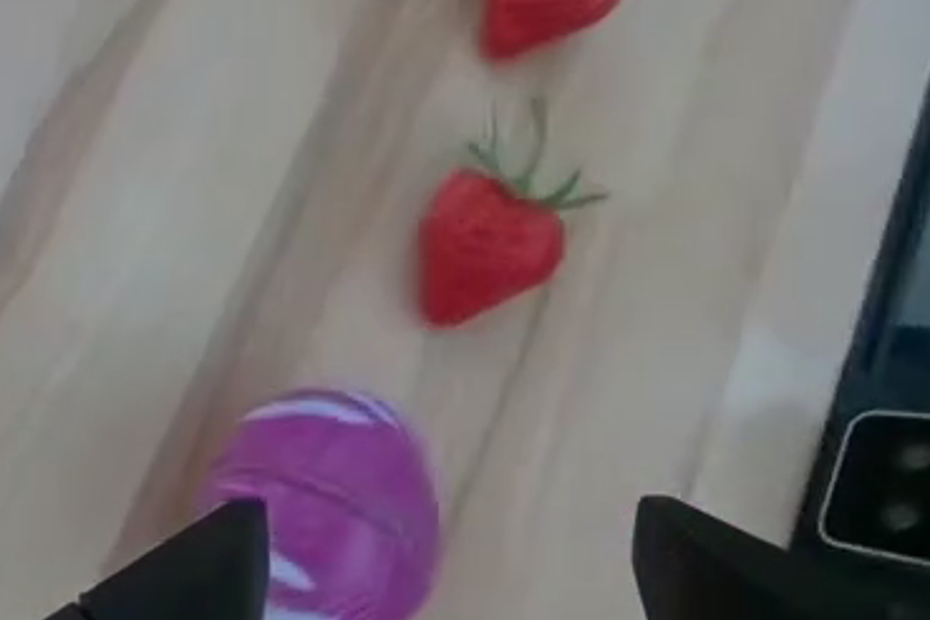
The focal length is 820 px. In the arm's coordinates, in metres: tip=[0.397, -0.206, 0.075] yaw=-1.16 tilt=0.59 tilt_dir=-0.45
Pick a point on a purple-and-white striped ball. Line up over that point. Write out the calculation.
Purple-and-white striped ball: at (323, 452)
Going straight down, the gripper lands at: (344, 511)
Gap right in the picture: about -0.002 m
Gap up in the picture: about 0.010 m
Picture right, in the arm's axes = (cos(yaw), sin(yaw)) = (cos(-1.16), sin(-1.16)) = (0.399, -0.917)
Picture up, in the arm's axes = (-sin(yaw), cos(yaw)) = (0.917, 0.399)
Move = gap right * picture right + gap up * picture up = -0.002 * (0.399, -0.917) + 0.010 * (0.917, 0.399) = (0.008, 0.006) m
Goal = tip + move = (0.397, -0.206) + (0.008, 0.006) = (0.405, -0.200) m
Length of the move = sqrt(0.008^2 + 0.006^2) = 0.010 m
Lined up before moving (within 0.02 m)? 0.010 < 0.02, so yes
